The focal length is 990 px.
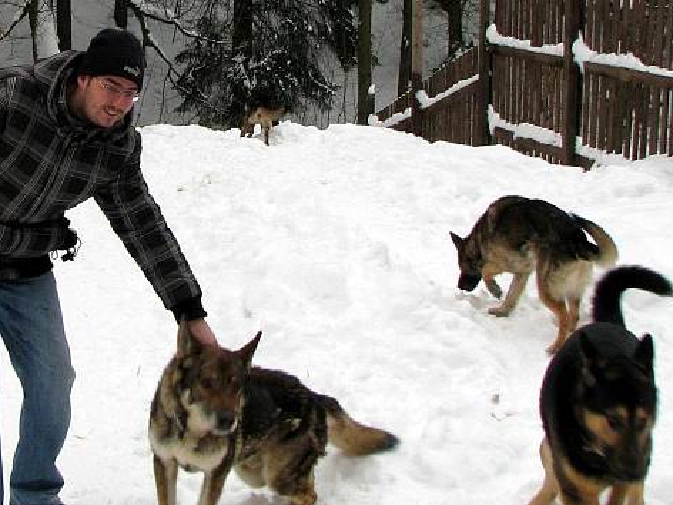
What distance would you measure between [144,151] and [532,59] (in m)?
5.89

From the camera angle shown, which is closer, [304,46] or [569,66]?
[569,66]

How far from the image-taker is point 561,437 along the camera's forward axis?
149 inches

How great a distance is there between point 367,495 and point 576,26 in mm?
9396

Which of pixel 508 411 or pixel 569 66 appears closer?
pixel 508 411

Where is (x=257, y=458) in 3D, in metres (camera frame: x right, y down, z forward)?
(-0.35, 0.91, 4.37)

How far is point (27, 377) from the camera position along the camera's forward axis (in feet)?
13.7

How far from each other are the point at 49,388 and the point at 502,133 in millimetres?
11961

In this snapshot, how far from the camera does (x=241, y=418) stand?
164 inches

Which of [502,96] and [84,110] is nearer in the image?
[84,110]

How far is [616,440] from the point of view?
3471mm

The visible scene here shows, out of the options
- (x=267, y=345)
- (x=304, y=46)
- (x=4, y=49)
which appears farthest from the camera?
(x=4, y=49)

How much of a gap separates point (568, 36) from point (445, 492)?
9.26 metres

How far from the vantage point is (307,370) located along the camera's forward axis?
608 cm

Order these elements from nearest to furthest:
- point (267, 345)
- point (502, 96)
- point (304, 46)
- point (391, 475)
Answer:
point (391, 475) < point (267, 345) < point (502, 96) < point (304, 46)

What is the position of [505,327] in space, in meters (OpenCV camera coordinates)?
(1.17, 0.52, 6.89)

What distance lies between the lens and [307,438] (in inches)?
176

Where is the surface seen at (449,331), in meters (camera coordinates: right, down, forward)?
(0.74, 0.52, 6.44)

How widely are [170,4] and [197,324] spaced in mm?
28151

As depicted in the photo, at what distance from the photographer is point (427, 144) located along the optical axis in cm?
1456

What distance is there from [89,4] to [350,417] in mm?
32867

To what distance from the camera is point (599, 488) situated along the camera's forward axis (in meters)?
3.72

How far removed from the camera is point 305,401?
454cm
